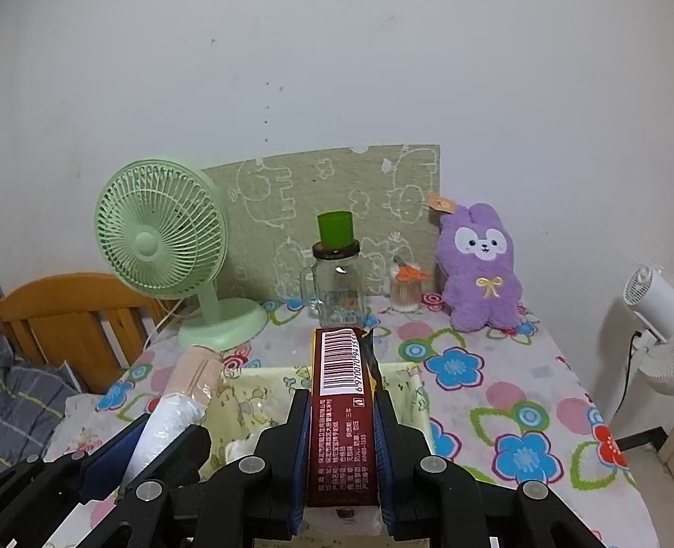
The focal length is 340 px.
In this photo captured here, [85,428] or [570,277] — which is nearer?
[85,428]

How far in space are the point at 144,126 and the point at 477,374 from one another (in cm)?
73.8

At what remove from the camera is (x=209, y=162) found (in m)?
0.58

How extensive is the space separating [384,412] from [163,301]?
67.3 centimetres

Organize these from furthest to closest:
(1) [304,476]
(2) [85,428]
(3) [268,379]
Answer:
(2) [85,428] > (3) [268,379] > (1) [304,476]

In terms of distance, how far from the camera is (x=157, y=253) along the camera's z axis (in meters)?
0.41

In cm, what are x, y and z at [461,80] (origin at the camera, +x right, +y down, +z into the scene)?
(21.1, -34.4, 48.7)

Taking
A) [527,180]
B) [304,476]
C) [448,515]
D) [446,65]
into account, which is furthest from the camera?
[527,180]

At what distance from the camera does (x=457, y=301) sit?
498 millimetres

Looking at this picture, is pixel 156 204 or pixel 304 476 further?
pixel 156 204

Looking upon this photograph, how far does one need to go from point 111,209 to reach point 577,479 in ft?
2.12

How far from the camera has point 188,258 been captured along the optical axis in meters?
0.42

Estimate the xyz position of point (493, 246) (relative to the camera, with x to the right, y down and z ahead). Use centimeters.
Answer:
(25.1, -5.0, 49.9)

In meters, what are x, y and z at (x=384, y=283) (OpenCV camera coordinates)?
(0.092, 0.018, 0.645)

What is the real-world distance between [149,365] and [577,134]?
891 mm

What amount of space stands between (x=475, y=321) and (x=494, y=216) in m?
0.19

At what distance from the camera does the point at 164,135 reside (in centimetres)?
56.3

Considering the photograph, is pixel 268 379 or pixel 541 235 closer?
pixel 268 379

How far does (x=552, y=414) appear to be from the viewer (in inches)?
12.14

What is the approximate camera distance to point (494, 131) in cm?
51.5

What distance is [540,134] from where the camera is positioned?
50.2cm

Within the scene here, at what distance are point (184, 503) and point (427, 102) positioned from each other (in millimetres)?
604

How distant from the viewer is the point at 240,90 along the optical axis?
0.53m
